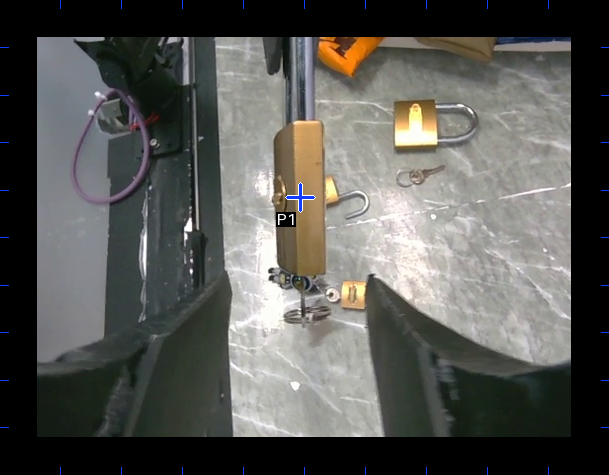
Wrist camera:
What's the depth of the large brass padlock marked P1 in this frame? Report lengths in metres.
0.113
